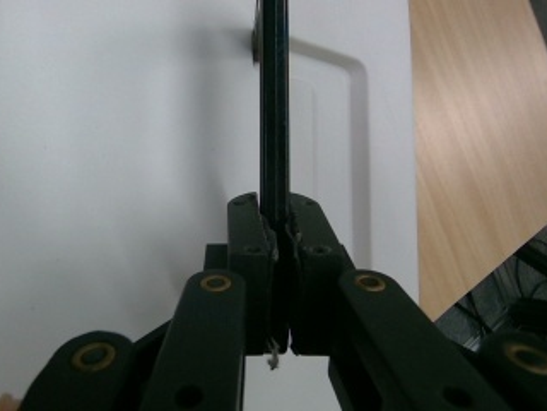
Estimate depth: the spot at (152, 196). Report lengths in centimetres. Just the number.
18.3

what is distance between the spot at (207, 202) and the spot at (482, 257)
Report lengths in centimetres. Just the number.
21.3

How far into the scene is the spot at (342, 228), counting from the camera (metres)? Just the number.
0.233

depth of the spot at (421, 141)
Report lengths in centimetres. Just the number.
26.9

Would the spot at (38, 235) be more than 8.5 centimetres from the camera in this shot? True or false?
true

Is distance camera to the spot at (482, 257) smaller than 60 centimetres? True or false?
true

